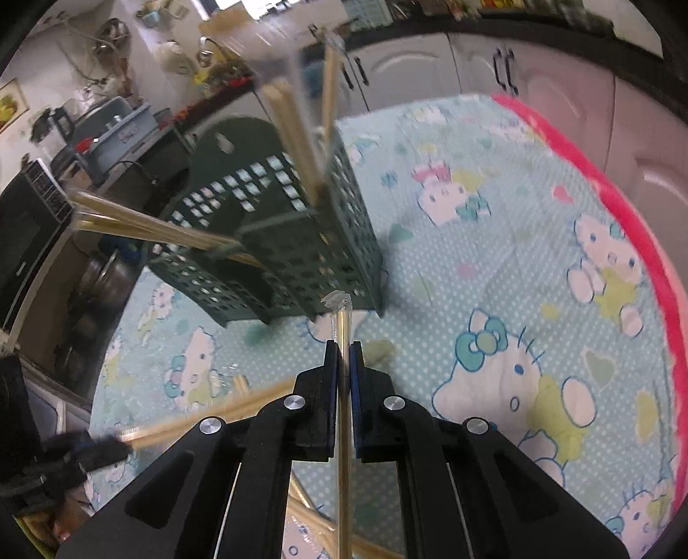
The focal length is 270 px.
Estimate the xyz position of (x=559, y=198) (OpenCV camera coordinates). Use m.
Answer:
(0.220, -0.084, 0.199)

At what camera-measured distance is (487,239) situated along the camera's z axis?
0.685ft

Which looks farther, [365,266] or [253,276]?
[253,276]

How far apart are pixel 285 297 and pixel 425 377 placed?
0.121 meters

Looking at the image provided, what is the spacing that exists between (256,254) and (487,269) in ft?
0.564

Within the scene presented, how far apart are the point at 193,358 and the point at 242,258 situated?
0.153m

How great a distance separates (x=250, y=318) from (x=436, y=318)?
17.2 cm

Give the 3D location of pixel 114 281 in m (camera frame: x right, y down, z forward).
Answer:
(-0.770, 0.004, 0.658)

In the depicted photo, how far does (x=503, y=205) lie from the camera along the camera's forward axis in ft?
0.734

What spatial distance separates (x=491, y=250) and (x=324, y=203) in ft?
0.499

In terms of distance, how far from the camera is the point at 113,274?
65.0 cm

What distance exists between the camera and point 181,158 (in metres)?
1.095

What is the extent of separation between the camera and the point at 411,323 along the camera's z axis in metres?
0.193

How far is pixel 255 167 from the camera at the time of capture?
190 mm

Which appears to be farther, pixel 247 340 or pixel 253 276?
pixel 247 340

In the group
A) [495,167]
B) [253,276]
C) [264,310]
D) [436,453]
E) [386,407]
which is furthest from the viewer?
[495,167]

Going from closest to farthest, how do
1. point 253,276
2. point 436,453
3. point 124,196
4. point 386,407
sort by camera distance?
point 436,453 → point 386,407 → point 253,276 → point 124,196

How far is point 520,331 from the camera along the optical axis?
0.510 ft

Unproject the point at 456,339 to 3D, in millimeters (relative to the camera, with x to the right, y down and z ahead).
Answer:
(78, 41, 172)

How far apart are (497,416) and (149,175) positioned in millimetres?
1696

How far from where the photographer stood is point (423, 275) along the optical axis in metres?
0.213

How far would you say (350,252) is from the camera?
0.530ft

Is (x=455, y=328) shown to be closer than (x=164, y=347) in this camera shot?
Yes
